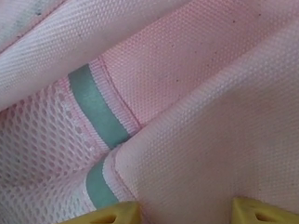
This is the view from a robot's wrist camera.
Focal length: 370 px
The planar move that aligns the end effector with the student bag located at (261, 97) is 1.6 centimetres right and 3.5 centimetres up.
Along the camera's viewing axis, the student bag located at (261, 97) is 7.8 centimetres out.
